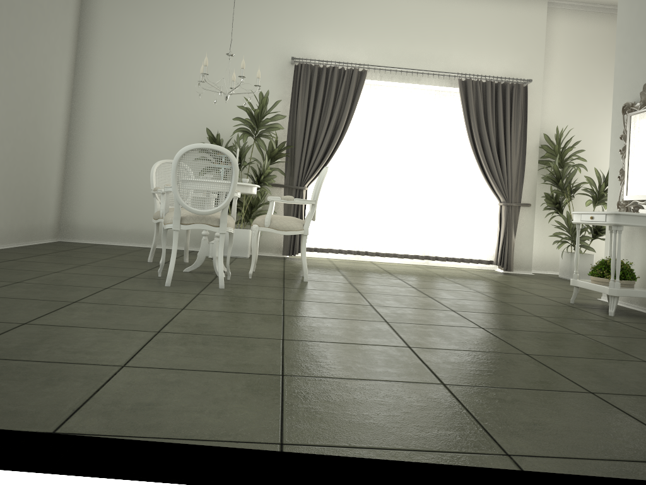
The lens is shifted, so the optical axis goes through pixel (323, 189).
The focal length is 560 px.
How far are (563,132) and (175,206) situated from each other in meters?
5.76

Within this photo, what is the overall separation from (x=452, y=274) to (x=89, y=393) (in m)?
5.57

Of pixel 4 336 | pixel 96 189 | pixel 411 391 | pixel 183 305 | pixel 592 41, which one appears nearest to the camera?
pixel 411 391

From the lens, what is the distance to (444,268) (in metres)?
7.56

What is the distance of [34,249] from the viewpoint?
6021 millimetres

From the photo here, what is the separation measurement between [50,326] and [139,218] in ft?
16.3

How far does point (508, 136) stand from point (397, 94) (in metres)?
1.60

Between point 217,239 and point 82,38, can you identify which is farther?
point 82,38

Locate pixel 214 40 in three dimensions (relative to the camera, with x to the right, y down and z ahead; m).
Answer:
(-1.47, -2.02, 7.55)

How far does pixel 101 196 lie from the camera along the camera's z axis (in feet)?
24.2

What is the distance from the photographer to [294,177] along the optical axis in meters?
7.29

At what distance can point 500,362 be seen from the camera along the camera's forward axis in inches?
100

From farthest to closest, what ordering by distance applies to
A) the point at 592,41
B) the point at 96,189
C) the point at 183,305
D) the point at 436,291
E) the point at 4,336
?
the point at 592,41 > the point at 96,189 > the point at 436,291 > the point at 183,305 > the point at 4,336

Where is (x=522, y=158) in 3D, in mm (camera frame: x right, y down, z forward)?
(2714, -431, 7596)

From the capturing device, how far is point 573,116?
26.8 feet

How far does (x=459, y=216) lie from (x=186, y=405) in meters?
6.38

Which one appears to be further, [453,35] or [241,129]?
[453,35]

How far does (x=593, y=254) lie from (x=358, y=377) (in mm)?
7087

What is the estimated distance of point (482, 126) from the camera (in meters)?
7.49

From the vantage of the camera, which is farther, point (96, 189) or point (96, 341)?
point (96, 189)

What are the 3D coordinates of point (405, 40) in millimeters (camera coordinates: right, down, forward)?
(1143, -2076, 7731)

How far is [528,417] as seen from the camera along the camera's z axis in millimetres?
1827

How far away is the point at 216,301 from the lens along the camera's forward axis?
3586mm
